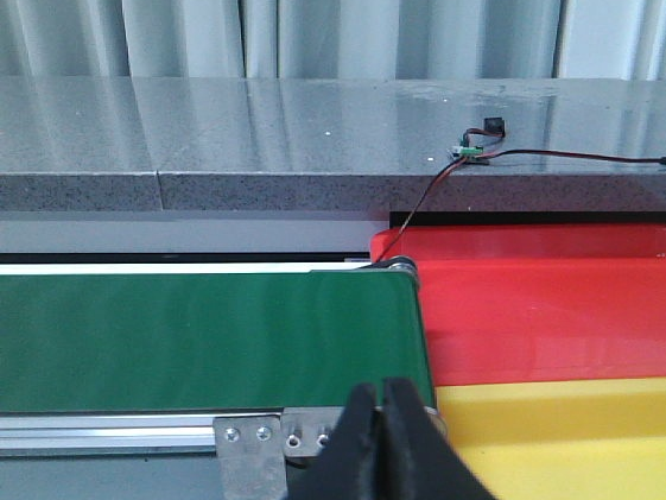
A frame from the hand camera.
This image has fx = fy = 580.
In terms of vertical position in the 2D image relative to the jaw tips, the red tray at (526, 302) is further up.
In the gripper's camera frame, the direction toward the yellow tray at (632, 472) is down.
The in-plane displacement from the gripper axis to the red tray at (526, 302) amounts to 12.8 centimetres to the right and 14.2 centimetres down.
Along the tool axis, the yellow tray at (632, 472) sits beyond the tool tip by 18.2 centimetres.
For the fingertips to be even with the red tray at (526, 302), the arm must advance 38.3 centimetres.
